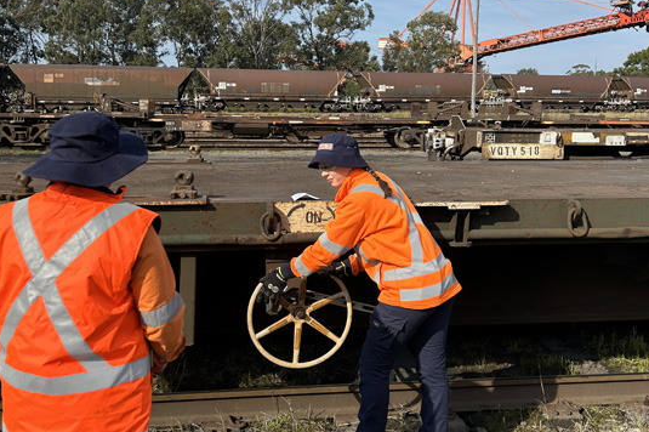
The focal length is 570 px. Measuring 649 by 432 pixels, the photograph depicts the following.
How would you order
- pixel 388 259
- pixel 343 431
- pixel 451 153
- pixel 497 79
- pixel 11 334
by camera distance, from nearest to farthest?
pixel 11 334, pixel 388 259, pixel 343 431, pixel 451 153, pixel 497 79

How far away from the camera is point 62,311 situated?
1.68m

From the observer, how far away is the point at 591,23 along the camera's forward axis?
45826 millimetres

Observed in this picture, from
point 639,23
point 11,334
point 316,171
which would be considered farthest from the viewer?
point 639,23

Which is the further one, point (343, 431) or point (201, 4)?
point (201, 4)

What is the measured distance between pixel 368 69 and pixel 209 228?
50890mm

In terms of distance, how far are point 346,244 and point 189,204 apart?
0.87 metres

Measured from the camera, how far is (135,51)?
53460 millimetres

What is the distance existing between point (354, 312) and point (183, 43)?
53.1m

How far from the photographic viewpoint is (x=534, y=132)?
22.3 ft

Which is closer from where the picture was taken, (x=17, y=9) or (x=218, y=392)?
(x=218, y=392)

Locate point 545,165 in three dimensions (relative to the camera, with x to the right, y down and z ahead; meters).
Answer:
(2.31, -0.53, 5.98)

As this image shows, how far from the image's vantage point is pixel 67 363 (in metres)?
1.71

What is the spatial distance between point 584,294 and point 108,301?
3661mm

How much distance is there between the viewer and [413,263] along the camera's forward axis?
8.87ft

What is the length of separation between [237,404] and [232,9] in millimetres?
51358

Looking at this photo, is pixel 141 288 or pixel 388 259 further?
pixel 388 259

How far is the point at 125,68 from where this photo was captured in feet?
84.2

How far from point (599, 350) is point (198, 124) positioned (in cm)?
1401

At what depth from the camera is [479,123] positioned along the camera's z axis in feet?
47.3

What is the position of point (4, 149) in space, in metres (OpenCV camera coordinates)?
(-9.37, -1.94, 16.61)

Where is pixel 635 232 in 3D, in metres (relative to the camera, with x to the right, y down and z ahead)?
(1.76, 0.09, 3.25)

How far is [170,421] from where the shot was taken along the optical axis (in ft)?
10.9
